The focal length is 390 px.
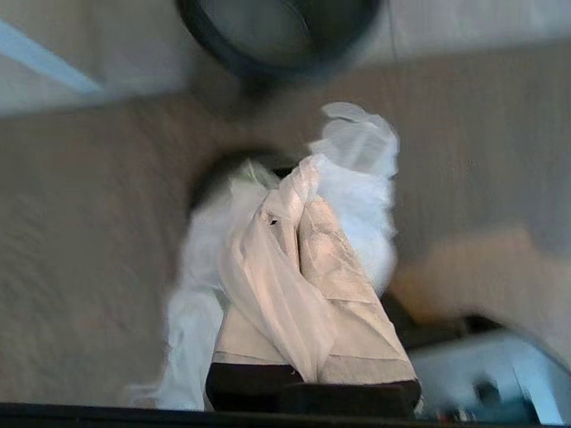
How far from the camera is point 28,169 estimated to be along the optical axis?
614mm

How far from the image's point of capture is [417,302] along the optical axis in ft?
2.655

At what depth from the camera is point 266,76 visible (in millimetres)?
377

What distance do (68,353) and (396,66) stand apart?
0.798m

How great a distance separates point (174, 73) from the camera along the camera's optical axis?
25.34 inches

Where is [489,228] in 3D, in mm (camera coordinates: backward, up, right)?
(-817, -30, 413)

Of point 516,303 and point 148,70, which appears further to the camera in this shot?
point 516,303

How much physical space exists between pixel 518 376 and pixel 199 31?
60.9 cm

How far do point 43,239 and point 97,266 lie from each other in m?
0.101

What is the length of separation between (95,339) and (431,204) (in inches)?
27.07

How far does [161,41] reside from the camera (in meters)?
0.632

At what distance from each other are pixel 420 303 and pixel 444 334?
0.273m

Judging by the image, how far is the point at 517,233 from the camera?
0.831 meters

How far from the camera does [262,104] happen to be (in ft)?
2.239

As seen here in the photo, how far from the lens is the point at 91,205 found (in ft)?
2.107

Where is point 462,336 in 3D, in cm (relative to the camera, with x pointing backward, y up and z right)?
(-54.0, -16.7, 23.9)

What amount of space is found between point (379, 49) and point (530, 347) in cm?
53.8

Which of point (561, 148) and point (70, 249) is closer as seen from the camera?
point (70, 249)

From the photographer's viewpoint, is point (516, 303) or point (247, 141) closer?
point (247, 141)

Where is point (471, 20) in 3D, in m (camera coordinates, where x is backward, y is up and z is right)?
(-0.748, 0.360, 0.344)

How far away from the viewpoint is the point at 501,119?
0.789 metres
